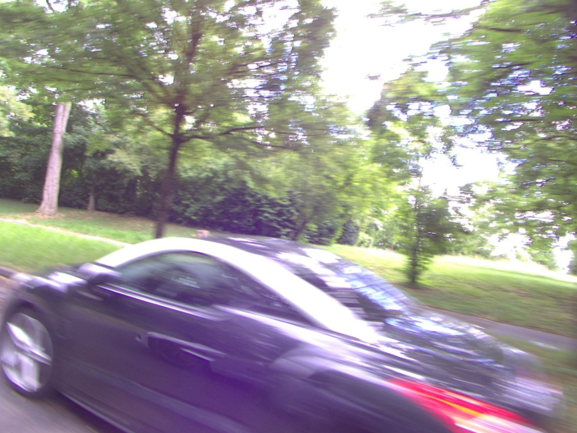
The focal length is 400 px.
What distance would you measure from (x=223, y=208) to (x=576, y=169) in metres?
13.7

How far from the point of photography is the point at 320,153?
8894 millimetres

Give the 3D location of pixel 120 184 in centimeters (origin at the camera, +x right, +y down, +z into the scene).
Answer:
(-879, -160, 2117)

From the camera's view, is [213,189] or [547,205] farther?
[213,189]

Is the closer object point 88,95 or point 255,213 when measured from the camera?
point 88,95

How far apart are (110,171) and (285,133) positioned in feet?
56.0

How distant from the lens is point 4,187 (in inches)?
948

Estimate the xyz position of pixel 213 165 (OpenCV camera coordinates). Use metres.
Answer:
(-3.36, -2.21, 18.09)

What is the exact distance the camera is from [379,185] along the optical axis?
44.9 feet

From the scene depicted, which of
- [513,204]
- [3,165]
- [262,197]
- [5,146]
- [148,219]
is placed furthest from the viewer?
[3,165]

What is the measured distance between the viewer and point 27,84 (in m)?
8.40

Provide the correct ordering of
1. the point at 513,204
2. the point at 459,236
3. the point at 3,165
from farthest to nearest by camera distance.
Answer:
the point at 3,165
the point at 513,204
the point at 459,236

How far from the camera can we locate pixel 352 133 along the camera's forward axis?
25.6 feet

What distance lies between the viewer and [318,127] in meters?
7.69

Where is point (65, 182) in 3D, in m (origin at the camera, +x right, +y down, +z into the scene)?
(-13.55, -2.01, 24.56)

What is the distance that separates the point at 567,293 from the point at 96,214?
21000 mm

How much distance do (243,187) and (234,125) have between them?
822cm

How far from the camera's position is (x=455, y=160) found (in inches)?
541

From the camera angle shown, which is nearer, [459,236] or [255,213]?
[459,236]

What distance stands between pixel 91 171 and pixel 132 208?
9.76 ft

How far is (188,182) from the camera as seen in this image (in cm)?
1895

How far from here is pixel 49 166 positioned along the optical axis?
2002 cm

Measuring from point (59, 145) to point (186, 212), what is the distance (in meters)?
7.20
